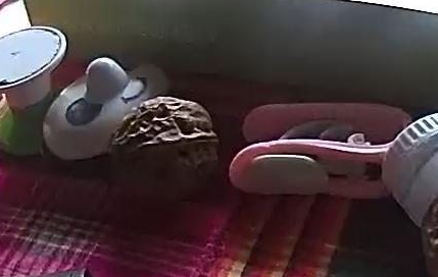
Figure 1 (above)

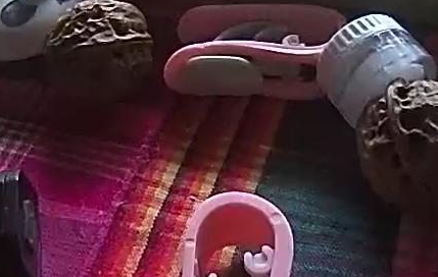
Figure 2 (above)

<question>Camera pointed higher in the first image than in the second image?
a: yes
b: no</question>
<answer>a</answer>
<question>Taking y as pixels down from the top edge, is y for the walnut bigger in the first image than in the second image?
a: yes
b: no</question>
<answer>a</answer>
